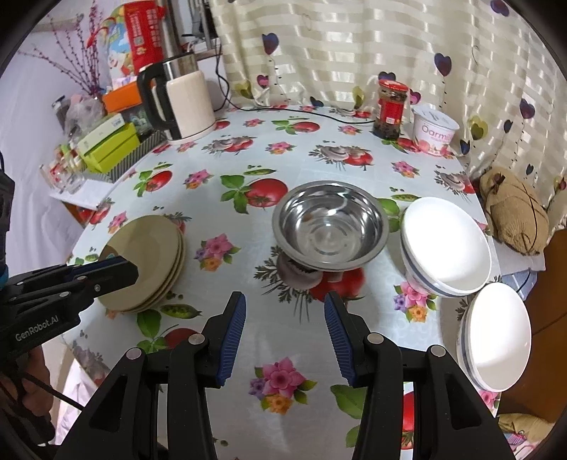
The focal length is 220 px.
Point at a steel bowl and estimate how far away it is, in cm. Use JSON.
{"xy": [329, 225], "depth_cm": 27.5}
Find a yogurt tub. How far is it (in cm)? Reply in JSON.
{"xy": [434, 128], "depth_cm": 32.2}
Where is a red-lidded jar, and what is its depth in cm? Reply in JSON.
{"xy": [392, 91], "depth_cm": 31.8}
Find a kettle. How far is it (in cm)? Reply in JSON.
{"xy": [178, 107], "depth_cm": 40.4}
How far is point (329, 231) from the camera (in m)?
0.269
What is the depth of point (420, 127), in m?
0.351
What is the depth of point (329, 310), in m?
0.108
